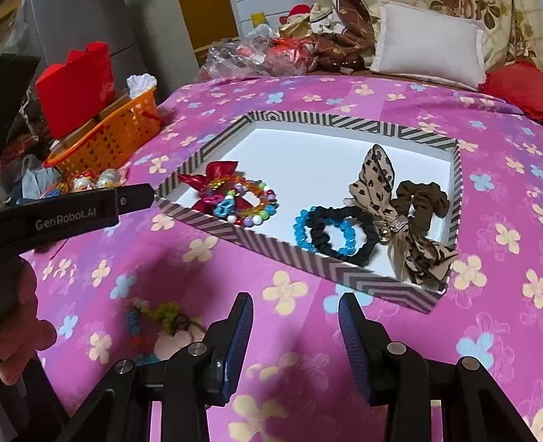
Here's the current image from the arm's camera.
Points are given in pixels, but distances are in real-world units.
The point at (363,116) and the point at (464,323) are 35cm apart.
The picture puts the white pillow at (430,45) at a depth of 58cm.
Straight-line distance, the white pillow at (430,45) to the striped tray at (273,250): 89cm.
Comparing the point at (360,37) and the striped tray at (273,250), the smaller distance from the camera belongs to the striped tray at (273,250).
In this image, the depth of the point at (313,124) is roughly 37cm.
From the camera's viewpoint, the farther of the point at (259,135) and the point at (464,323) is the point at (259,135).
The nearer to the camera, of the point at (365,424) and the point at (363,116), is the point at (365,424).
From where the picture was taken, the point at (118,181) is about 42cm away.
